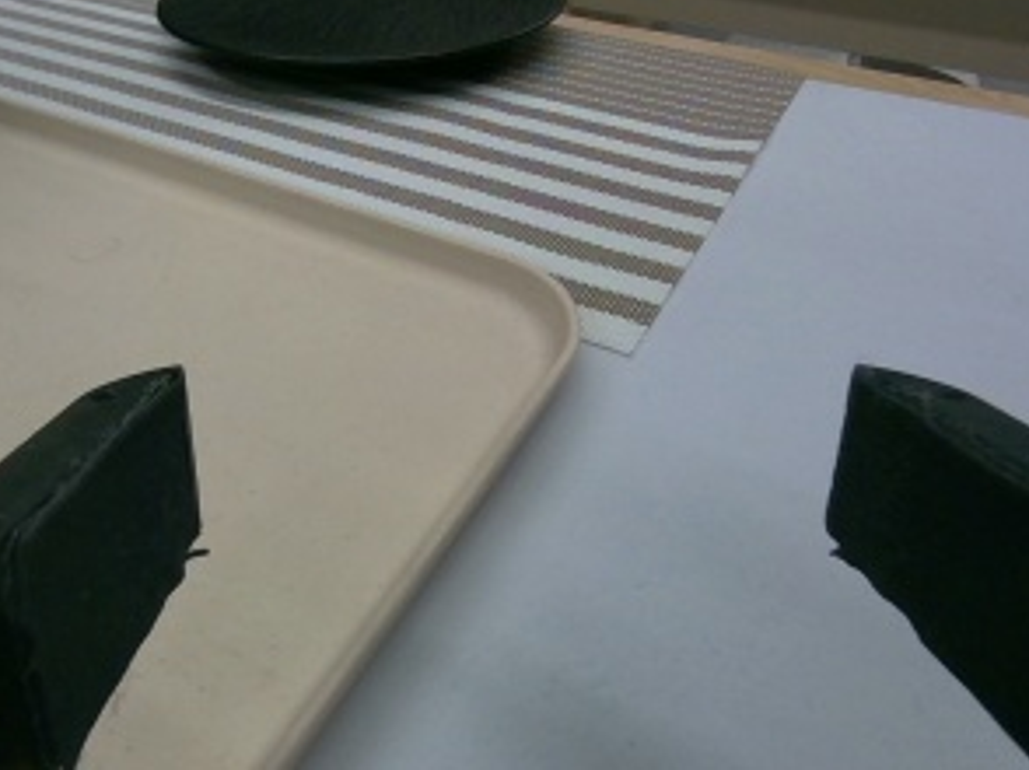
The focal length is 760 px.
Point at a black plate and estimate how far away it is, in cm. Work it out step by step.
Location: (351, 5)
Edge pixels: (159, 5), (561, 5)
Apparent size = 561 - 159 = 402 px
Physical size ≈ 20.1 cm
Distance = focal length * physical size / apparent size = 760 * 20.1 / 402 = 38.0 cm
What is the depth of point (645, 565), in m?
0.156
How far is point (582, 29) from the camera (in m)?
0.434
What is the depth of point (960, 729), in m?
0.131
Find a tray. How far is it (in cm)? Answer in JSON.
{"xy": [57, 257], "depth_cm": 23.8}
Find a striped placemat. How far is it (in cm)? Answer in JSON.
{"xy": [568, 155], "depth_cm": 29.9}
